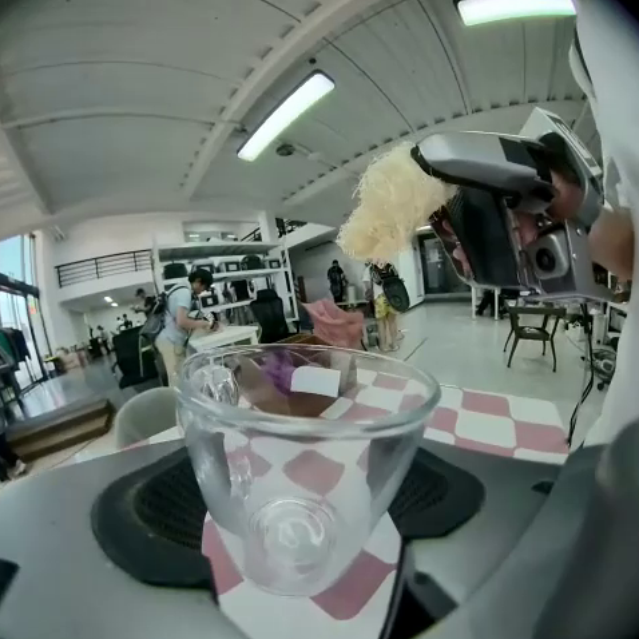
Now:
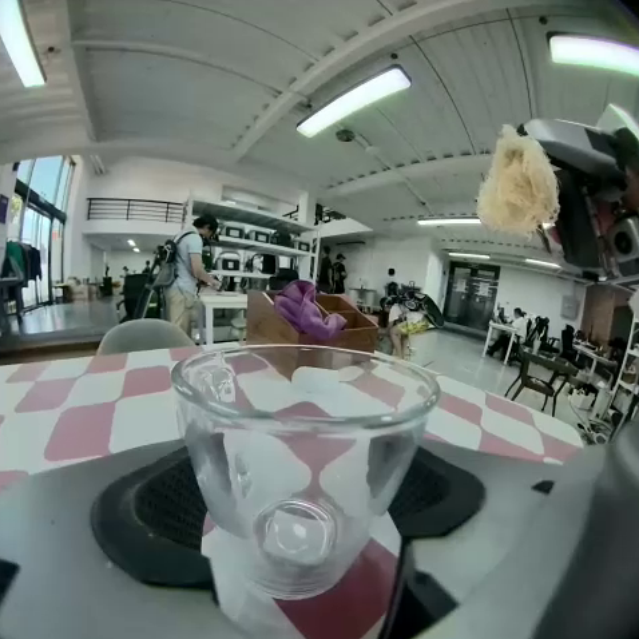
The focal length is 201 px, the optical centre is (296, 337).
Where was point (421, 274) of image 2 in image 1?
[393, 257]
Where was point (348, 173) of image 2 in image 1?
[298, 182]
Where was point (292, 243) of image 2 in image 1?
[262, 264]
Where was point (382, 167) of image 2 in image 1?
[329, 168]
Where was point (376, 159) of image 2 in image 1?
[320, 163]
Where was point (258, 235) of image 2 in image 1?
[228, 266]
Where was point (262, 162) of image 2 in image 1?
[214, 193]
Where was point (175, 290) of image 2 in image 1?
[164, 340]
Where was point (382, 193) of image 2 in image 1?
[335, 191]
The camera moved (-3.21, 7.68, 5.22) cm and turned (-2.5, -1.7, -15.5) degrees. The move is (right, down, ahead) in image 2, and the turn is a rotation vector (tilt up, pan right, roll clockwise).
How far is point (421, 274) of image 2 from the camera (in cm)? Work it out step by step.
Match in image 1: (393, 257)
Lens distortion: too large to triangulate
Depth by eye ≈ 480.8 cm
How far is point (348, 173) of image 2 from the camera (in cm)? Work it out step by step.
Match in image 1: (298, 182)
Lens distortion: too large to triangulate
Depth by eye ≈ 275.6 cm
